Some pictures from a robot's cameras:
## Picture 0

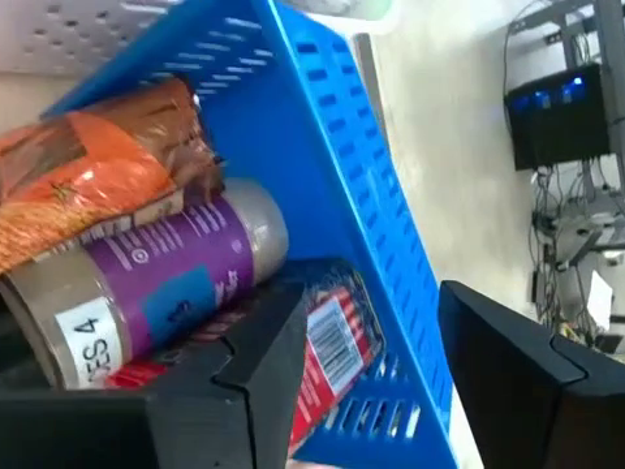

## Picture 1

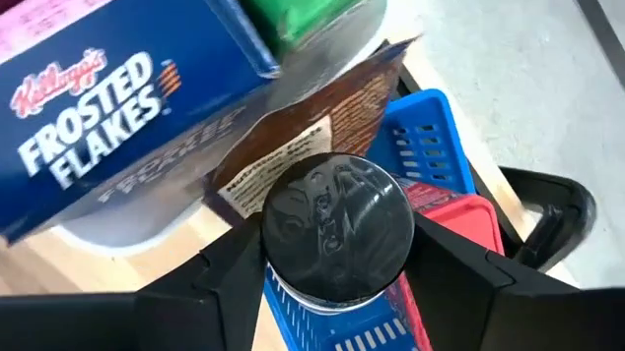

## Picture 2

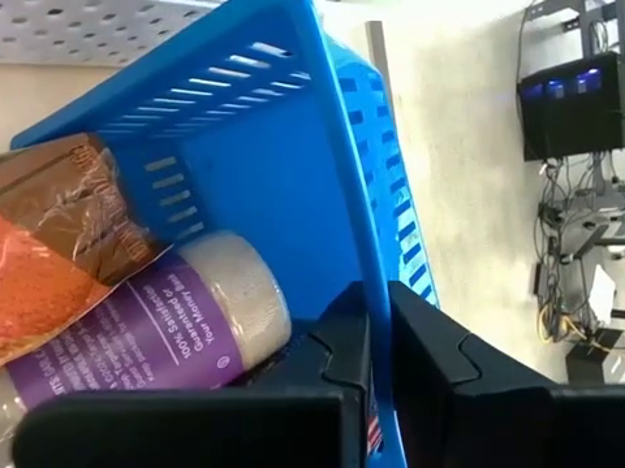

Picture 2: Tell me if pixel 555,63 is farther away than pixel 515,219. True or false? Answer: true
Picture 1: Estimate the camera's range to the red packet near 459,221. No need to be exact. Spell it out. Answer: one hundred nineteen millimetres
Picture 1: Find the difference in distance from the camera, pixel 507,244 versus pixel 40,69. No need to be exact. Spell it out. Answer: one hundred fifty-seven millimetres
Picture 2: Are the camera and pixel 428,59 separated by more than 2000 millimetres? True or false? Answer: false
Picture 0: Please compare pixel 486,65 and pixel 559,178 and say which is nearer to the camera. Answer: pixel 486,65
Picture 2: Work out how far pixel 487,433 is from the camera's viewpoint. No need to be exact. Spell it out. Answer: forty-five millimetres
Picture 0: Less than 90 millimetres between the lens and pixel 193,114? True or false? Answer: false
